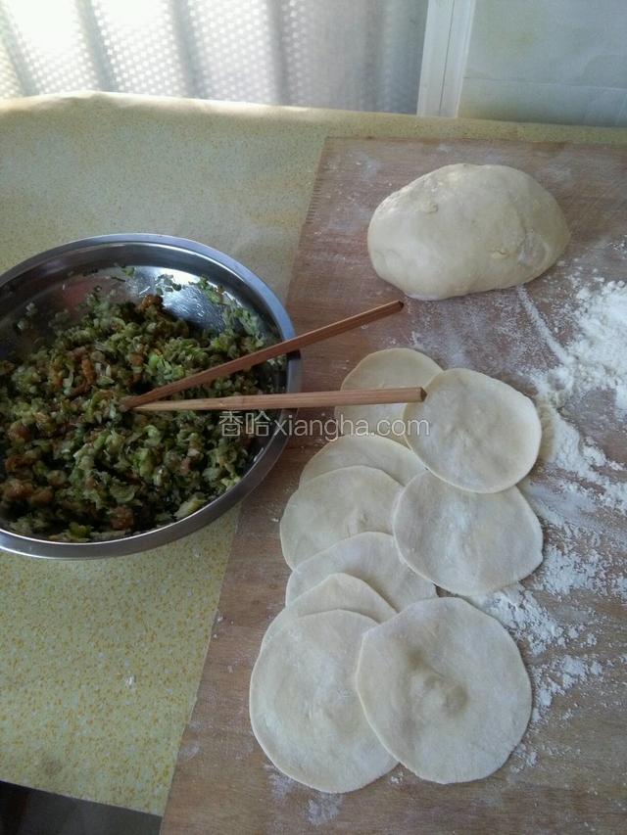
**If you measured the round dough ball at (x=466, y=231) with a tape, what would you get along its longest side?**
close to 13.9 cm

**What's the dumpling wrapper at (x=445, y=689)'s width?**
8.9 cm wide.

